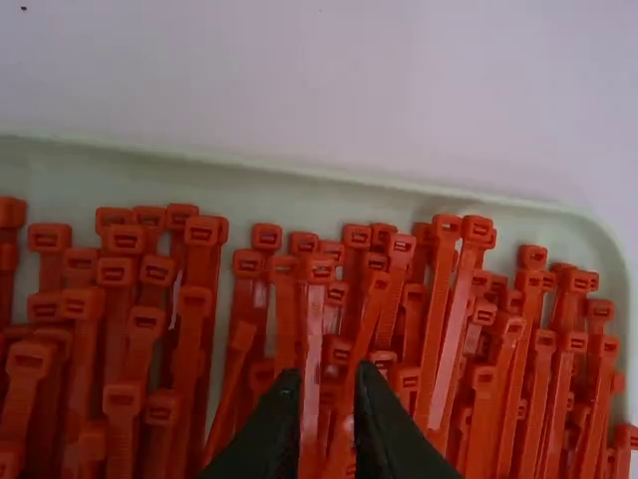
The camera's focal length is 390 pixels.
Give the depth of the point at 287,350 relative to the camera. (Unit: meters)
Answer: Estimated at 0.118 meters.
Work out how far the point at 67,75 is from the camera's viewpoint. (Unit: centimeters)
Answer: Roughly 11.5 centimeters.
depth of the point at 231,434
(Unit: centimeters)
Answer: Its depth is about 6.2 centimeters.
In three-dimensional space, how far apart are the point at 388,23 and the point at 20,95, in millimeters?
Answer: Straight line: 123 millimeters.
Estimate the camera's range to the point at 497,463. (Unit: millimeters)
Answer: I'd say 139 millimeters.
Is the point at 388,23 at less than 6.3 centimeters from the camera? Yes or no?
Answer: no
